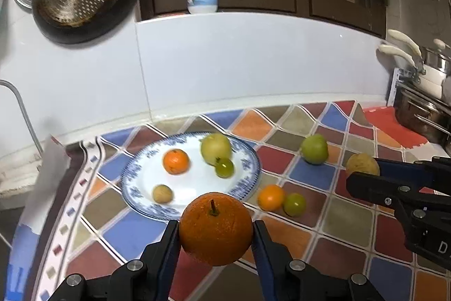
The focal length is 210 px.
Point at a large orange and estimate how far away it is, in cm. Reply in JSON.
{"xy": [216, 229], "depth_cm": 9.8}
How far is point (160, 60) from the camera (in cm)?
35.2
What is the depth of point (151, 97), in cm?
39.2
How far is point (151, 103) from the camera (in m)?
0.40
